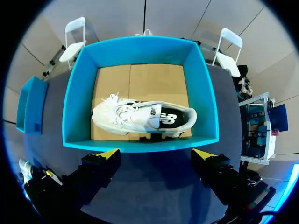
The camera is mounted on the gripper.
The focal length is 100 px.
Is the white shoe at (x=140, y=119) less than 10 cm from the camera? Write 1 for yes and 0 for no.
0
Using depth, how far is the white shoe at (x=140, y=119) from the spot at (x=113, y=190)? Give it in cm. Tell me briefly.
The straight-line distance between the white shoe at (x=140, y=119) and the spot at (x=113, y=190) is 30.6 cm.
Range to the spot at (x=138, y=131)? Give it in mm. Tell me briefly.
From the viewpoint of this photo, the spot at (x=138, y=131) is 228 mm away.
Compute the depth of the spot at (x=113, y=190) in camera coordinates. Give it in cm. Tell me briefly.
The range from the camera to the spot at (x=113, y=190) is 26.2 cm.
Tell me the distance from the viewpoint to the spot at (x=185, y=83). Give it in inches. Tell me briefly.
The spot at (x=185, y=83) appears at a camera distance of 13.9 in.
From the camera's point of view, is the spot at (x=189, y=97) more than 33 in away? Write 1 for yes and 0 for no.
0
